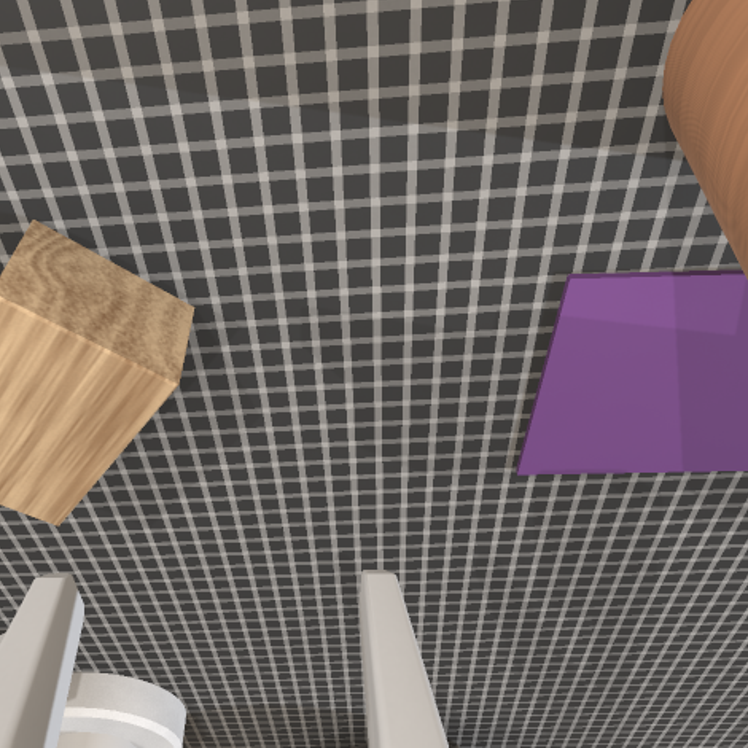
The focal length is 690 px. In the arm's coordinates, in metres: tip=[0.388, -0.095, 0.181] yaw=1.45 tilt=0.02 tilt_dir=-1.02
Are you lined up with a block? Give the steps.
Block: at (51, 379)
Going straight down, the gripper lands at: (253, 263)
Offset right in the picture ≈ -0.047 m
Offset up in the picture ≈ -0.012 m
Picture right, in the arm's axes = (cos(yaw), sin(yaw)) = (cos(1.45), sin(1.45)) = (0.121, 0.993)
Picture up, in the arm's axes = (-sin(yaw), cos(yaw)) = (-0.993, 0.121)
Move = offset right × picture right + offset up × picture up = -0.047 × (0.121, 0.993) + (-0.012) × (-0.993, 0.121) = (0.006, -0.048) m
Target = tip + move = (0.388, -0.095) + (0.006, -0.048) = (0.394, -0.143) m
Distance to move = √(0.006² + (-0.048)²) = 0.048 m
Lined up (within 0.02 m)? 0.048 ≥ 0.02, so no
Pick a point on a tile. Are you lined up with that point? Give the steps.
Tile: at (659, 377)
Going straight down, the gripper lands at: (253, 263)
Offset right in the picture ≈ 0.119 m
Offset up in the picture ≈ -0.039 m
Picture right, in the arm's axes = (cos(yaw), sin(yaw)) = (cos(1.45), sin(1.45)) = (0.121, 0.993)
Picture up, in the arm's axes = (-sin(yaw), cos(yaw)) = (-0.993, 0.121)
Move = offset right × picture right + offset up × picture up = 0.119 × (0.121, 0.993) + (-0.039) × (-0.993, 0.121) = (0.053, 0.113) m
Target = tip + move = (0.388, -0.095) + (0.053, 0.113) = (0.441, 0.018) m
Distance to move = √(0.053² + 0.113²) = 0.125 m
Lined up (within 0.02 m)? 0.125 ≥ 0.02, so no
